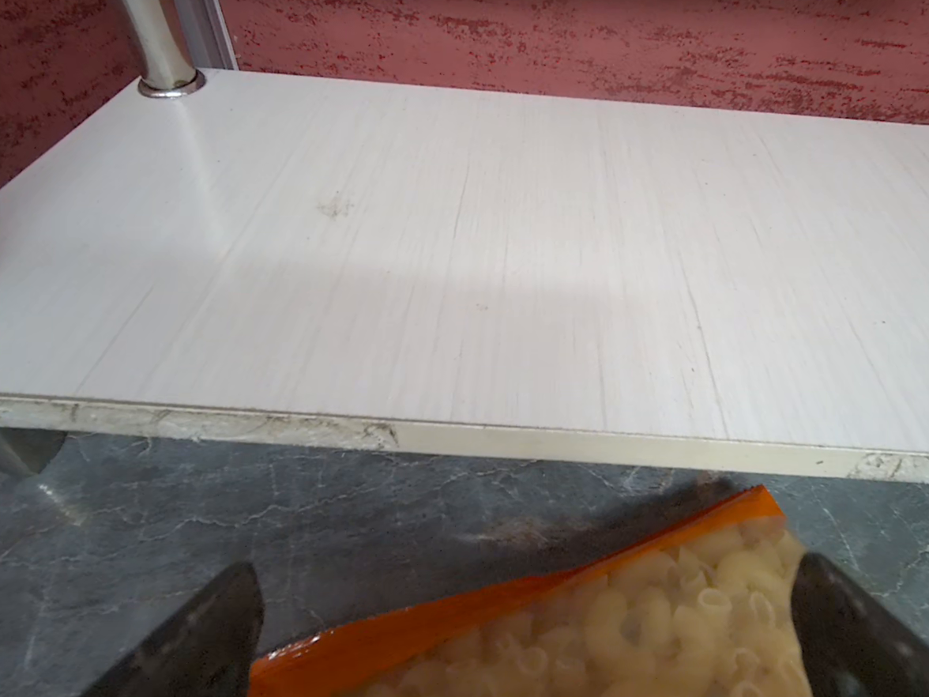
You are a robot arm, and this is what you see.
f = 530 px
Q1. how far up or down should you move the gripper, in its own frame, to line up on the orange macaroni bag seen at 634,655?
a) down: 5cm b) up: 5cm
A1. a

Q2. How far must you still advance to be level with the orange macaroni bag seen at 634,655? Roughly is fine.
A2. 2cm

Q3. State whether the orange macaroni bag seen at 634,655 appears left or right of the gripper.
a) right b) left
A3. a

